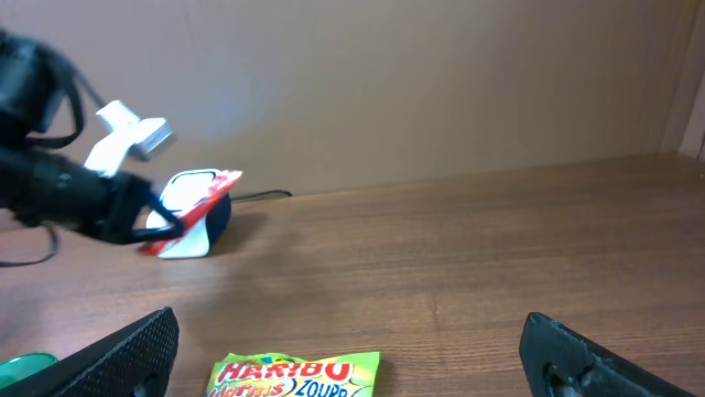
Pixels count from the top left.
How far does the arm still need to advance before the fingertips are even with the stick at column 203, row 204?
14.3in
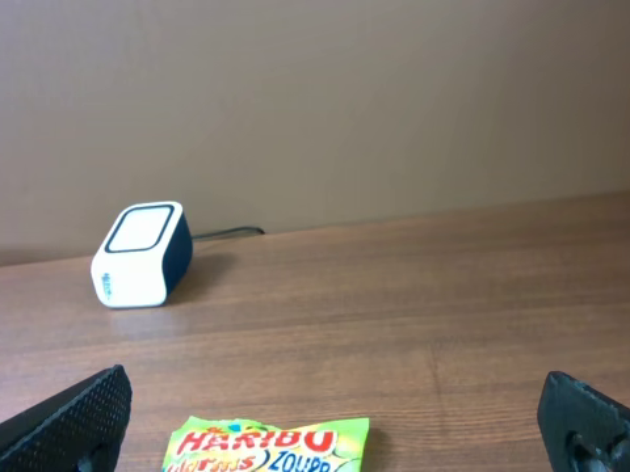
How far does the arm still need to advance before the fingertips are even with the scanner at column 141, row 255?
14.0in
